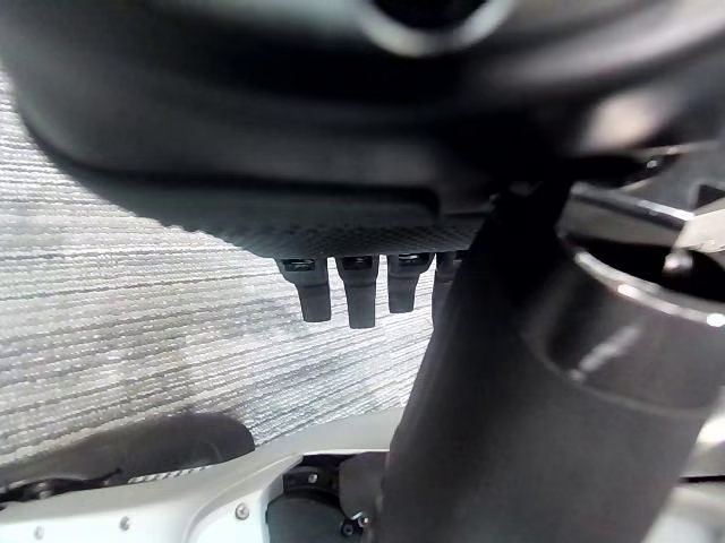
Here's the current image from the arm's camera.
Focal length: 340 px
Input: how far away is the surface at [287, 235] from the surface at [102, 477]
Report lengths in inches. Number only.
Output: 7.9
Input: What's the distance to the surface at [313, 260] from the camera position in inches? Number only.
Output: 4.6
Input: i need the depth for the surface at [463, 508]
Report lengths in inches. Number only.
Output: 2.6
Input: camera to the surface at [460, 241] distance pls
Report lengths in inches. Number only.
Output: 3.2
